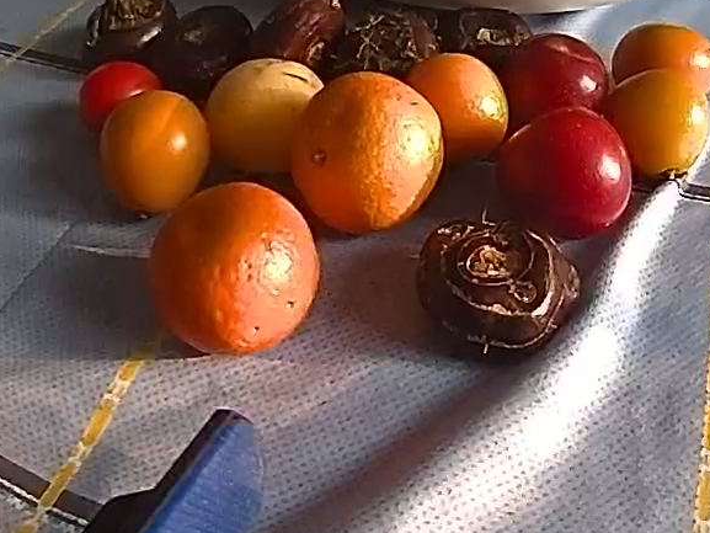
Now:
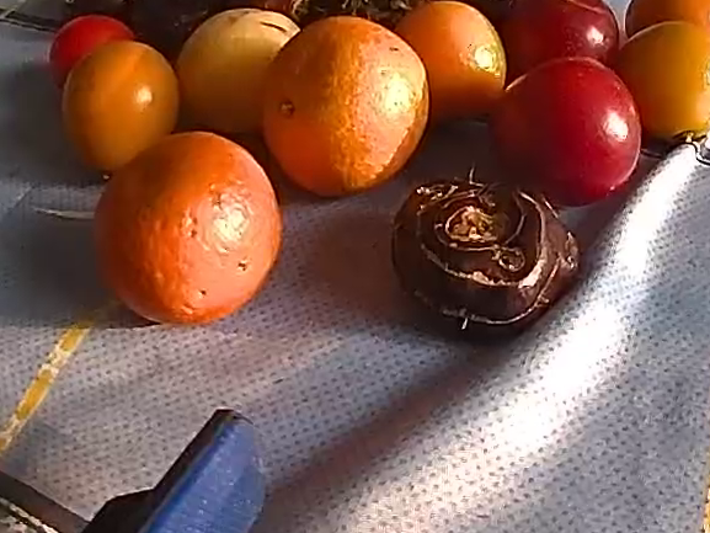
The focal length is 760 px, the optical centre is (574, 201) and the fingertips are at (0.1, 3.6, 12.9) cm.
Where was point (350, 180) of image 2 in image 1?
[376, 221]
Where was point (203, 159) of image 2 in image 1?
[254, 209]
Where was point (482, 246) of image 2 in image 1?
[499, 281]
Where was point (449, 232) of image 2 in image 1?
[470, 269]
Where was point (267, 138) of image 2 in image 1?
[298, 182]
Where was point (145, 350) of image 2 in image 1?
[199, 377]
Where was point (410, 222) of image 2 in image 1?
[434, 259]
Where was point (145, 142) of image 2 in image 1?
[183, 184]
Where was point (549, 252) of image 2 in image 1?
[557, 285]
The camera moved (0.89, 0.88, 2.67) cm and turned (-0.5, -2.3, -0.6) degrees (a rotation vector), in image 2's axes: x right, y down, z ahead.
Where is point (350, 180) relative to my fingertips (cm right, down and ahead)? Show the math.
In image 1: (376, 221)
Lens distortion: small
Corrected for the turn = (376, 221) rotated by (0.5, 2.3, 0.6) degrees = (408, 212)
Shift in x = 408 - 350 = 58 px
Pixels from centre = 408 - 574 = -166 px
Depth = (focal length × move right - pixels from centre × move ahead) / shift = (760 × 0.89 - (-166) × 2.67) / 58 = (676.4 - (-443.22)) / 58 = 1119.62 / 58 = 19.3 cm
Right of the camera ≈ -5.9 cm
Down from the camera ≈ -0.6 cm
Offset = (right, down, depth) - fingertips = (-5.9, -0.6, 19.3) - (0.1, 3.6, 12.9) = (-6.0, -4.2, 6.4) cm
If I closed now, would that point be between the fingertips? no
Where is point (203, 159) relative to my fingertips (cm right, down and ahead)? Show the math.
In image 1: (254, 209)
Lens distortion: too large to triangulate
Depth ≈ 15.1 cm
Right of the camera ≈ -8.1 cm
Down from the camera ≈ -0.9 cm
Offset = (right, down, depth) - fingertips = (-8.1, -0.9, 15.1) - (0.1, 3.6, 12.9) = (-8.2, -4.5, 2.2) cm
If I closed now, would that point be between the fingertips? no
